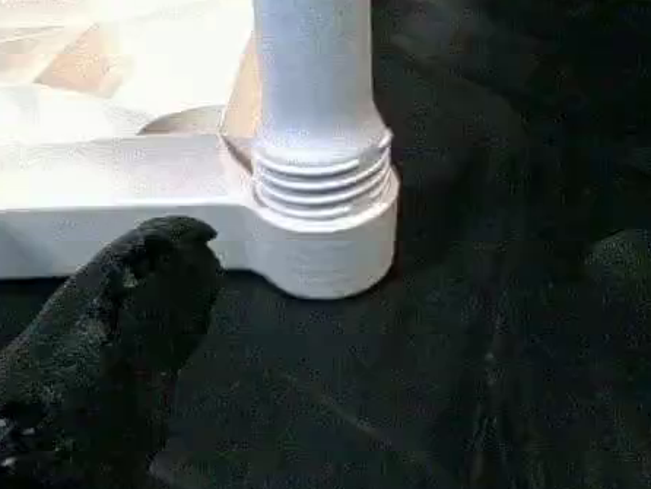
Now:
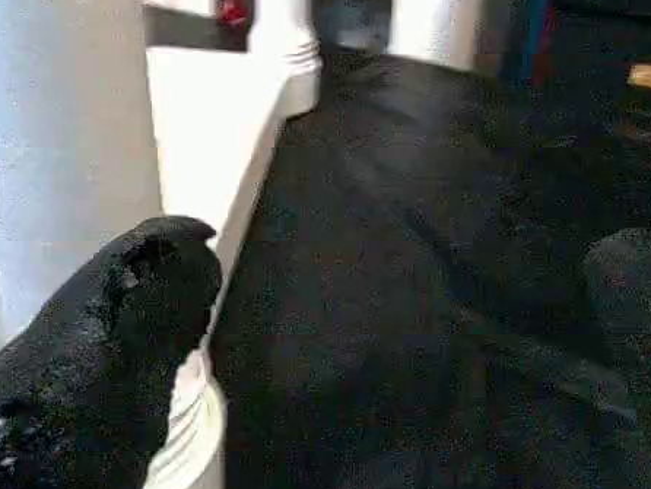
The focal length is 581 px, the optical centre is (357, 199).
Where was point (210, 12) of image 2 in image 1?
out of view
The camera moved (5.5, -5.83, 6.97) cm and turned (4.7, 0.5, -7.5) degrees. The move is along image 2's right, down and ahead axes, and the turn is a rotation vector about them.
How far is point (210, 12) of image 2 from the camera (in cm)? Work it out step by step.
Match in image 1: out of view, so can't triangulate
Depth by eye ≈ 83.9 cm
